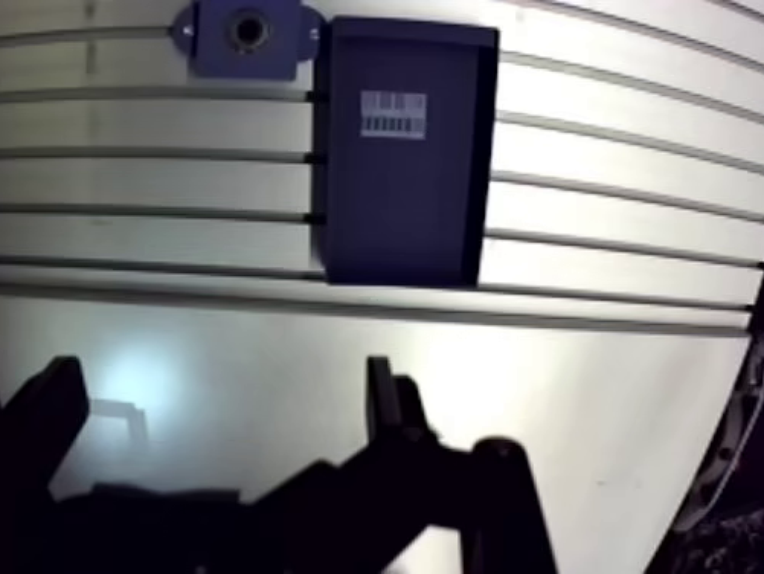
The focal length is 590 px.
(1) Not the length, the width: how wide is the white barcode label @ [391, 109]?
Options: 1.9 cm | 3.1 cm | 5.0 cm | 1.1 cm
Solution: 5.0 cm
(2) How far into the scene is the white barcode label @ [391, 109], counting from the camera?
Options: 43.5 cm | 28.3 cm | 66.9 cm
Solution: 43.5 cm
